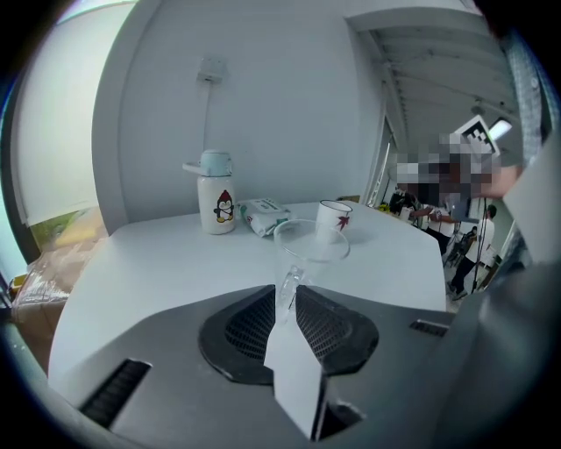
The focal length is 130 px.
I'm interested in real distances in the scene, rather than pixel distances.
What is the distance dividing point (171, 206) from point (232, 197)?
299 mm

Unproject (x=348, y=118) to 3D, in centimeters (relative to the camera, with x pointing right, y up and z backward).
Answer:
(51.8, 81.7, -80.5)

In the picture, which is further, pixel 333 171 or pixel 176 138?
pixel 333 171

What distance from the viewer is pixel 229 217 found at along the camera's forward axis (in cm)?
29.0

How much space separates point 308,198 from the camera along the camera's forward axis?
850mm

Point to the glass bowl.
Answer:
(313, 248)

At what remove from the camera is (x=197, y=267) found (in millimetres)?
198

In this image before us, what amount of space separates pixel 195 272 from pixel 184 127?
1.468ft

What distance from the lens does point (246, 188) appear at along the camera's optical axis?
1.817ft

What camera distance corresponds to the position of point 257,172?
0.553 m

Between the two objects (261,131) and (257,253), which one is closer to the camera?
(257,253)

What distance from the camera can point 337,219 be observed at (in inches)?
10.55

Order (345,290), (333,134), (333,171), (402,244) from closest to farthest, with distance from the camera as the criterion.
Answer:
(345,290)
(402,244)
(333,134)
(333,171)

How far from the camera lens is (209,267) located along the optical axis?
7.96 inches

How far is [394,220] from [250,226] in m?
0.742

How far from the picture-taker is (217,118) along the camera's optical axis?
1.203 feet

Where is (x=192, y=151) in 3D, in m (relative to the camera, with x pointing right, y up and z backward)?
(-0.303, 0.245, -0.365)

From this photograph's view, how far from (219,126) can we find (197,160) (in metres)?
0.144
